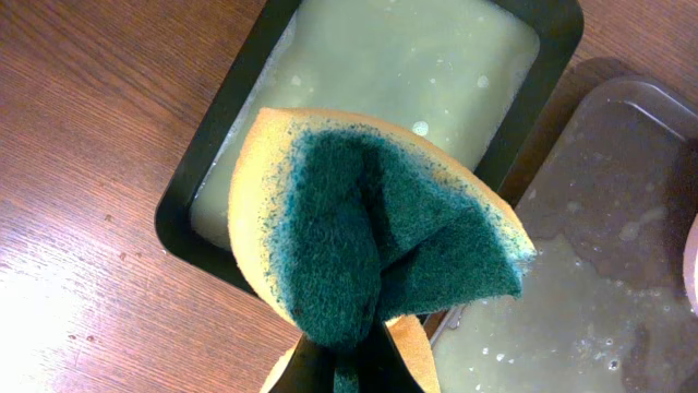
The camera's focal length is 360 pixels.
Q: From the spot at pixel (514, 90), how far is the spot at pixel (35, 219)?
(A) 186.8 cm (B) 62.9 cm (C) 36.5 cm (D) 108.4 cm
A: C
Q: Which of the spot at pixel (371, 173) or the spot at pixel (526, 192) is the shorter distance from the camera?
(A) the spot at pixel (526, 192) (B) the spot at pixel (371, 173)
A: B
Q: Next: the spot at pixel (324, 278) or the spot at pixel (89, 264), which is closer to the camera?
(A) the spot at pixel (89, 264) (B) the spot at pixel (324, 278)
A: B
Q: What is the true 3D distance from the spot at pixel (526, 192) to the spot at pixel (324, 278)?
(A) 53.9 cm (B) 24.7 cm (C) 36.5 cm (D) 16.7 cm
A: B
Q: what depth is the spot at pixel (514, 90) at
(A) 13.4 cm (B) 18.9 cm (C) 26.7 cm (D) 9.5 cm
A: C
